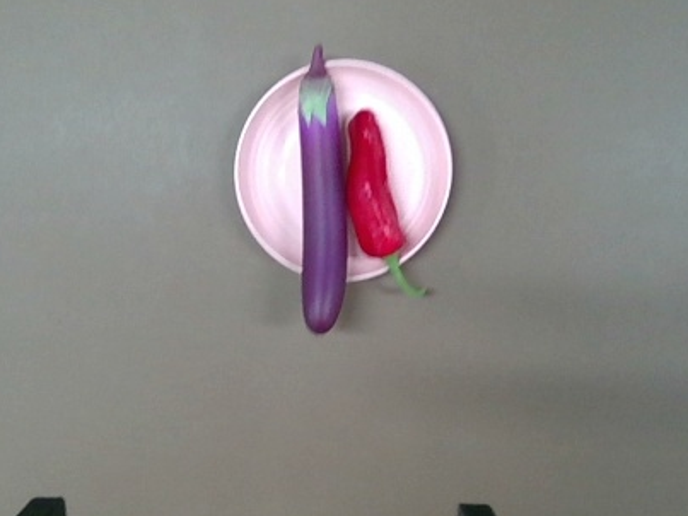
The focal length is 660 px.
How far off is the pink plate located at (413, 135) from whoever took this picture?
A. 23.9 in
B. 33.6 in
A
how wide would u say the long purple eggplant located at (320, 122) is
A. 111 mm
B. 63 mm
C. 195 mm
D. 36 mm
D
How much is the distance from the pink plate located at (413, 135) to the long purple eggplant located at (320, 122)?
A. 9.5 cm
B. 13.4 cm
A
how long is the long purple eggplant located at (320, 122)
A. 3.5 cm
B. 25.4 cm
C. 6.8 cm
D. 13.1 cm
B
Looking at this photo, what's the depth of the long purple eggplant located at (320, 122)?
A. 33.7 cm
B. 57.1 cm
B
